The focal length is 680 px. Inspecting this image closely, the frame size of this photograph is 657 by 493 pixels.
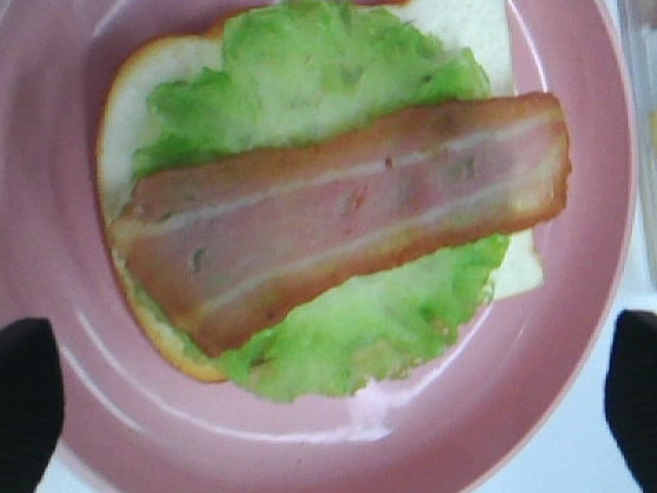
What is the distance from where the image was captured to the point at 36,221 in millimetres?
172

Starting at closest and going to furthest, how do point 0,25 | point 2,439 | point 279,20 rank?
point 2,439 < point 0,25 < point 279,20

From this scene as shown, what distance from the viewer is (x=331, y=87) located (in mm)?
181

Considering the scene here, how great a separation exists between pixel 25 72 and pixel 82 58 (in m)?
0.015

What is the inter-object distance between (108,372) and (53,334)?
0.076m

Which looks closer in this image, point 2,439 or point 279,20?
point 2,439

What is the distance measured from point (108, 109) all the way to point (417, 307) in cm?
10.6

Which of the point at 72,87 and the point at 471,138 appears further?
the point at 471,138

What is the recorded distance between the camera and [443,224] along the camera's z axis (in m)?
0.199

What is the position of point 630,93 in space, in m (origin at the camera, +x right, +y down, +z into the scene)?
(0.101, -0.051, 0.225)

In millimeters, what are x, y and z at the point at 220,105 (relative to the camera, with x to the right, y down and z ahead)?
(-27, -35, 169)

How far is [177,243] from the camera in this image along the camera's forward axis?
0.168m

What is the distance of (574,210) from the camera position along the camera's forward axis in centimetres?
24.5

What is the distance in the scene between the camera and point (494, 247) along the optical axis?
0.212 meters

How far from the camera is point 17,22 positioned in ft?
0.507

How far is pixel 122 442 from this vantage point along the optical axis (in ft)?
0.623

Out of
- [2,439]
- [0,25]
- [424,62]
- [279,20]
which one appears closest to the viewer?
[2,439]

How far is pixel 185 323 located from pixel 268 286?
0.023 m

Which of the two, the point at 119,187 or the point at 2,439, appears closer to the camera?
the point at 2,439

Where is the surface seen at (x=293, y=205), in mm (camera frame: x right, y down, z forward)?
(-9, -11, 180)

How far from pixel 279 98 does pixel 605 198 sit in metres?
0.130

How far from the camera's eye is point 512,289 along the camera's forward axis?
22.8 cm

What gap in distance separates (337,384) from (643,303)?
6.30 inches
